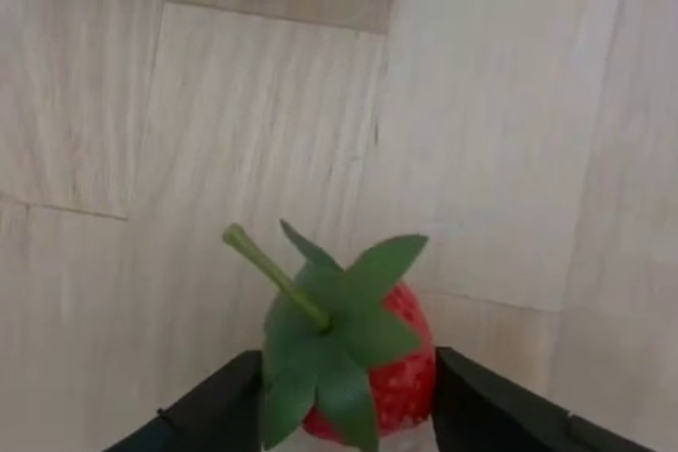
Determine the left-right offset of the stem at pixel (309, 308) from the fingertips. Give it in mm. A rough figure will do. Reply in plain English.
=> Measured sideways from the fingers, the position of the stem at pixel (309, 308) is 8 millimeters to the left.
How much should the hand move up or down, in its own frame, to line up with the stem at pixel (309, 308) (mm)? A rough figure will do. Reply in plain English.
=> In the gripper frame, the stem at pixel (309, 308)'s up/down displacement from the approach line is 21 millimeters up.
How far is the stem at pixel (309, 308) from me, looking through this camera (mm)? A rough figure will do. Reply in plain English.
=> Seen from the camera, the stem at pixel (309, 308) lies at a depth of 88 millimeters.
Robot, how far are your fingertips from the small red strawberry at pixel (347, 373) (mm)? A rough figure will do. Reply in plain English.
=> The small red strawberry at pixel (347, 373) lies roughly 27 millimeters from the fingertips.
